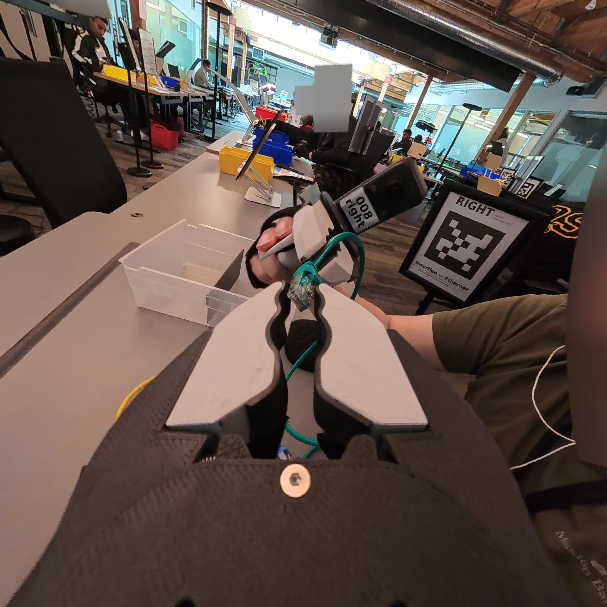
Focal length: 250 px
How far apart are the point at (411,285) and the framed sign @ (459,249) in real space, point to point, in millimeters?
1866 mm.
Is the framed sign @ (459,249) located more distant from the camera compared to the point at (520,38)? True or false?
False.
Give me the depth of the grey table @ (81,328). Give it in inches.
16.0 in.
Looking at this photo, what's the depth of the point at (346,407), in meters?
0.068 m.
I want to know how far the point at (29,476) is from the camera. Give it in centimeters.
26.1 cm.
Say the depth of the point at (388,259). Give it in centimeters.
285.5 cm.
